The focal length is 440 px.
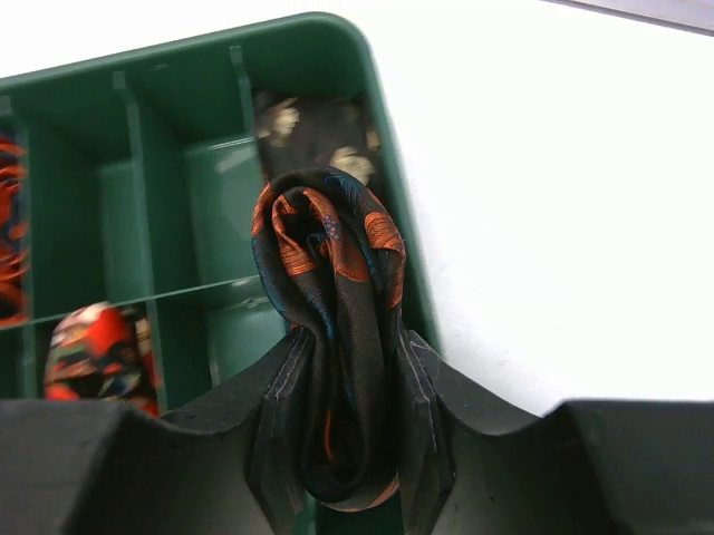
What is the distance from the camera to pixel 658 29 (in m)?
0.287

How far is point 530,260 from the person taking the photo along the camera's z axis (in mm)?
261

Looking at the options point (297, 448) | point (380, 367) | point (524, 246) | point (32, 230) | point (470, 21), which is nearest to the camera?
point (297, 448)

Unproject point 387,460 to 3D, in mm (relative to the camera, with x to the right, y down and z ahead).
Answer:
(8, 49, 109)

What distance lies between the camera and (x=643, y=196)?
0.265 meters

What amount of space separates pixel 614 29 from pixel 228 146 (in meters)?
0.267

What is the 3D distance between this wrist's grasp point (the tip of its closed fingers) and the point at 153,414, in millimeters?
109

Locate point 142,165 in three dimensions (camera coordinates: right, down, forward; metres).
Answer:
(-0.105, -0.050, 0.216)

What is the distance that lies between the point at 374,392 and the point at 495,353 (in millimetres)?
163

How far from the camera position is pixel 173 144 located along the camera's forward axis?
26.5 centimetres

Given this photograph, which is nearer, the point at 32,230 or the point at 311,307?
the point at 311,307

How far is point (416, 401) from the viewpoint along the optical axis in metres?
0.082

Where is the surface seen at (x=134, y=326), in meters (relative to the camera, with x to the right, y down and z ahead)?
(-0.105, 0.029, 0.208)

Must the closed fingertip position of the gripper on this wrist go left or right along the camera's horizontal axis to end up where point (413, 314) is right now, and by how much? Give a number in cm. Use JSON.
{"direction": "right", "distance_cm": 2.6}

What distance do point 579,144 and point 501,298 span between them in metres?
0.112

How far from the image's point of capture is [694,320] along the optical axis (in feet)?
0.815

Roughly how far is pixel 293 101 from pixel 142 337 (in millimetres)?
136

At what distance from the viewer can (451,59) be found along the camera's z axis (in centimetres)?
29.1

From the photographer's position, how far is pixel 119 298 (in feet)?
0.863

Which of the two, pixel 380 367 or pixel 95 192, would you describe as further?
pixel 95 192

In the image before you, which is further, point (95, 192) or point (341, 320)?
point (95, 192)

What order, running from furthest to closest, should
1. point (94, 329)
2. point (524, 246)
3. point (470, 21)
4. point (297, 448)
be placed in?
point (470, 21), point (524, 246), point (94, 329), point (297, 448)

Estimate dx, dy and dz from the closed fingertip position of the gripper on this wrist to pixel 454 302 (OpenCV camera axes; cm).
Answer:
(6.2, 0.3, 10.9)

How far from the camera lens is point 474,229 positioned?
0.875ft

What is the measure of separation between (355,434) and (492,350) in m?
0.161

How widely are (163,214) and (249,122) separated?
6.7cm

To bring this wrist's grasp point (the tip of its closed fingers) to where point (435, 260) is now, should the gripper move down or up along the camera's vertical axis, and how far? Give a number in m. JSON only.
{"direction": "up", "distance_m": 0.022}
